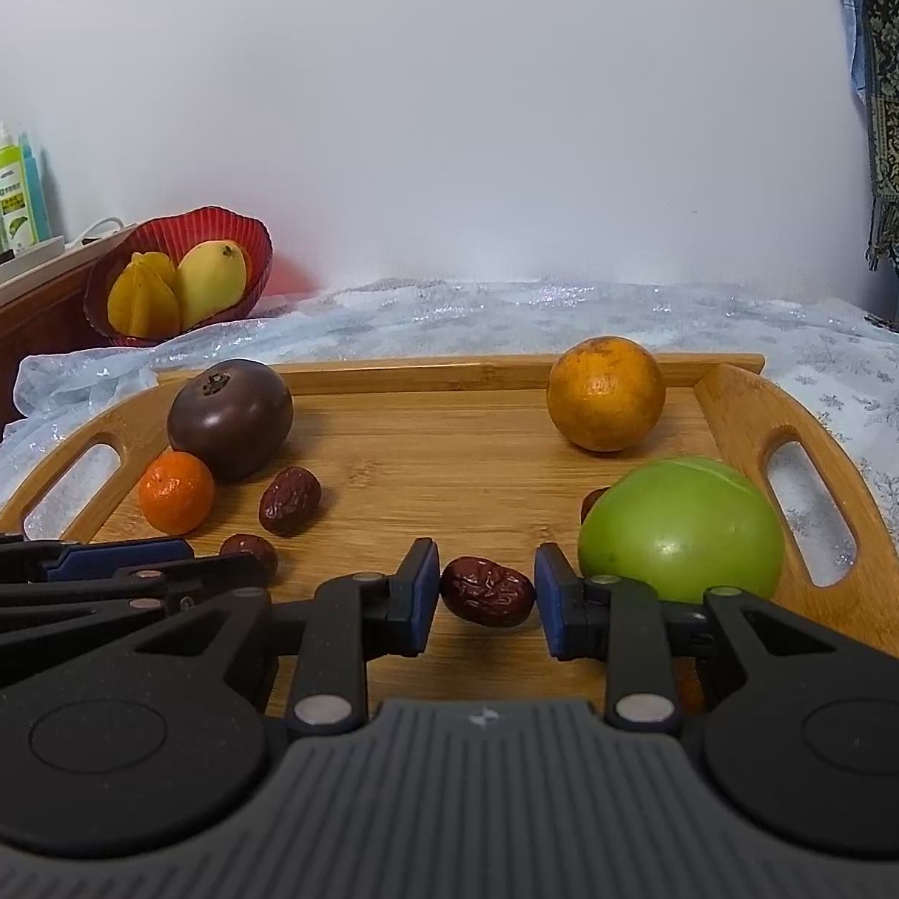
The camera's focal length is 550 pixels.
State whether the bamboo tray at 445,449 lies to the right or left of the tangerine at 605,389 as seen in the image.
left
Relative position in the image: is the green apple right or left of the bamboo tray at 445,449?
right
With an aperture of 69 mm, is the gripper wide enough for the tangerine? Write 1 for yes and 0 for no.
1
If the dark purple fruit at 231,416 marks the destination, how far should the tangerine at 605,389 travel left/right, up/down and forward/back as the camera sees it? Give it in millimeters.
left 163 mm, then down 11 mm, then forward 10 mm
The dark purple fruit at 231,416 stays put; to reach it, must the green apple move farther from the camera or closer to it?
farther
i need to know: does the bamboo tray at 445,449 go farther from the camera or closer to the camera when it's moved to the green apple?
closer
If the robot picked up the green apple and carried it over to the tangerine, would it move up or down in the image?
up
